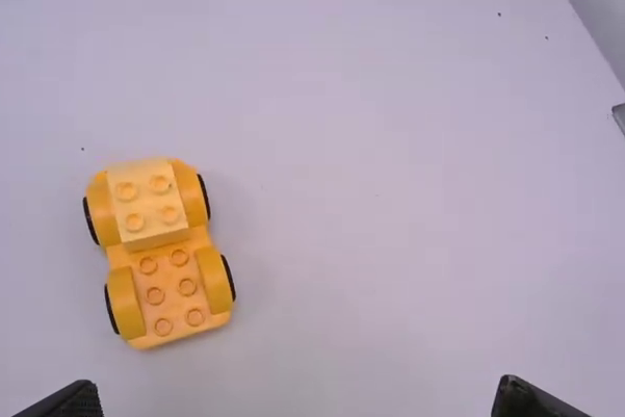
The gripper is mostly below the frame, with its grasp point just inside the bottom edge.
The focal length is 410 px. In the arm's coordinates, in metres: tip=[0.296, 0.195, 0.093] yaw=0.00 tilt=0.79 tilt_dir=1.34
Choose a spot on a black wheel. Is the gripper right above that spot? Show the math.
Black wheel: pixel (85, 205)
Where the gripper would land: (241, 392)
Offset right in the picture ≈ -0.081 m
Offset up in the picture ≈ 0.087 m
Picture right, in the arm's axes = (cos(yaw), sin(yaw)) = (cos(0.00), sin(0.00)) = (1.000, 0.000)
Picture up, in the arm's axes = (-sin(yaw), cos(yaw)) = (0.000, 1.000)
Move = offset right × picture right + offset up × picture up = -0.081 × (1.000, 0.000) + 0.087 × (0.000, 1.000) = (-0.081, 0.087) m
Goal = tip + move = (0.296, 0.195) + (-0.081, 0.087) = (0.215, 0.282) m
Length of the move = √((-0.081)² + 0.087²) = 0.119 m
Lined up (within 0.02 m)? 0.119 ≥ 0.02, so no
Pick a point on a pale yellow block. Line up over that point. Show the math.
Pale yellow block: pixel (150, 211)
Where the gripper would land: (241, 392)
Offset right in the picture ≈ -0.049 m
Offset up in the picture ≈ 0.081 m
Picture right, in the arm's axes = (cos(yaw), sin(yaw)) = (cos(0.00), sin(0.00)) = (1.000, 0.000)
Picture up, in the arm's axes = (-sin(yaw), cos(yaw)) = (0.000, 1.000)
Move = offset right × picture right + offset up × picture up = -0.049 × (1.000, 0.000) + 0.081 × (0.000, 1.000) = (-0.049, 0.081) m
Goal = tip + move = (0.296, 0.195) + (-0.049, 0.081) = (0.247, 0.276) m
Length of the move = √((-0.049)² + 0.081²) = 0.095 m
Lined up before moving (within 0.02 m)? 0.095 ≥ 0.02, so no
